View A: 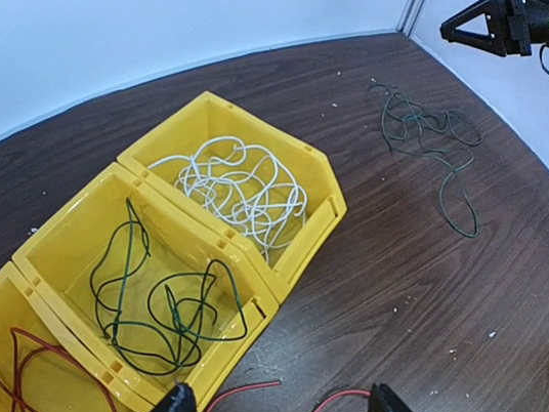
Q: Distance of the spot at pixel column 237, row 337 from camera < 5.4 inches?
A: No.
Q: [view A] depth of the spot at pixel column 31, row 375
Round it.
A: 9 inches.
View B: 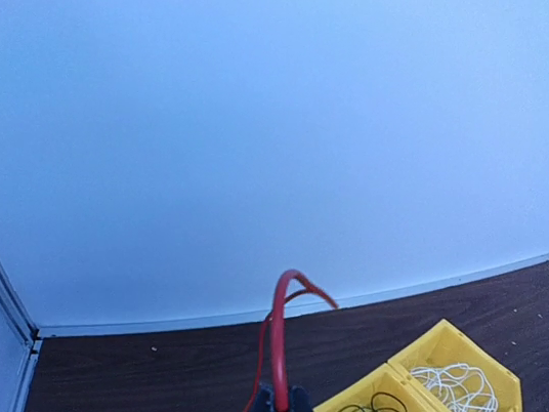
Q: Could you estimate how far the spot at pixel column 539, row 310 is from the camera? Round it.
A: 20 inches.
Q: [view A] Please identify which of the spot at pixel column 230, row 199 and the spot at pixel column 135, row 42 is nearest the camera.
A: The spot at pixel column 230, row 199.
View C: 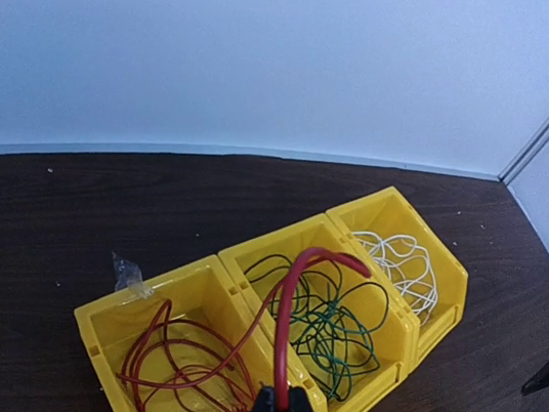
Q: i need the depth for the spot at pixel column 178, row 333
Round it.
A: 11 inches.
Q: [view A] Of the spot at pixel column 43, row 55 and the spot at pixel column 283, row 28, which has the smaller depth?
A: The spot at pixel column 43, row 55.
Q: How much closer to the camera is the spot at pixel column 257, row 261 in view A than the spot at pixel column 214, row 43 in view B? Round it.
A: 4 inches.
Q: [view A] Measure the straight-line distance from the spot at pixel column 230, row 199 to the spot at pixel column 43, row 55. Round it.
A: 13 inches.
